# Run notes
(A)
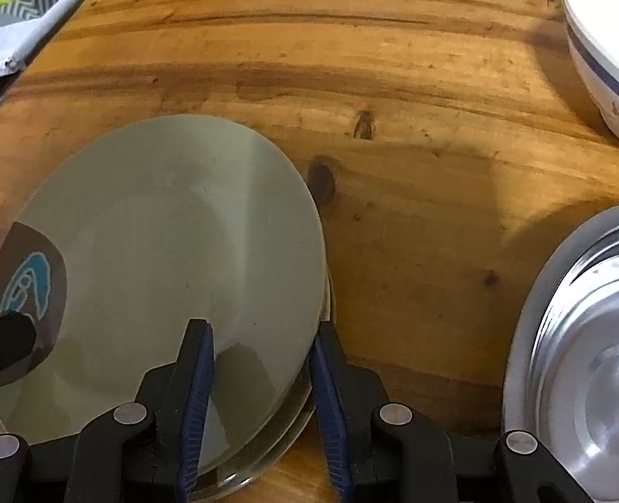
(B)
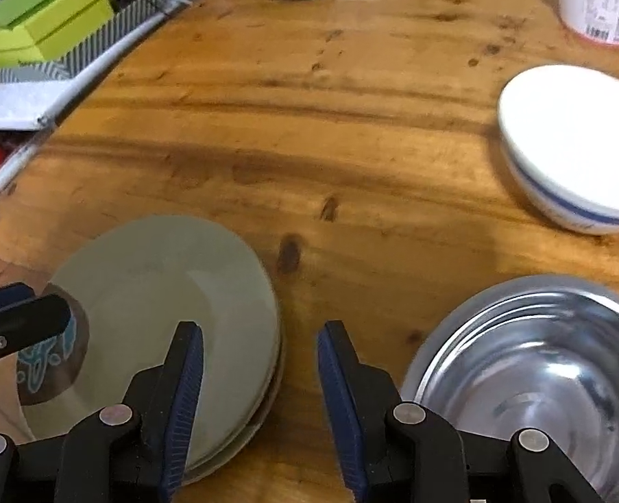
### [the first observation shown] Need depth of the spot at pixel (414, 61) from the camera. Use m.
0.214

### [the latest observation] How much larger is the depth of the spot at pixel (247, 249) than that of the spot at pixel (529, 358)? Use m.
0.034

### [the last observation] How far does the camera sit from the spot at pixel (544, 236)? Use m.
0.217

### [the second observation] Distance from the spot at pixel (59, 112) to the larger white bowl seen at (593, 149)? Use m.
0.573

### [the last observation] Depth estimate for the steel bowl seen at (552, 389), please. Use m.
0.167

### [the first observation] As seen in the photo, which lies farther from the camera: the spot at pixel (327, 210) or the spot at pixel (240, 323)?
spot at pixel (327, 210)

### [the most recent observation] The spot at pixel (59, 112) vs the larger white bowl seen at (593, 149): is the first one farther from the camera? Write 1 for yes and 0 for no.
1

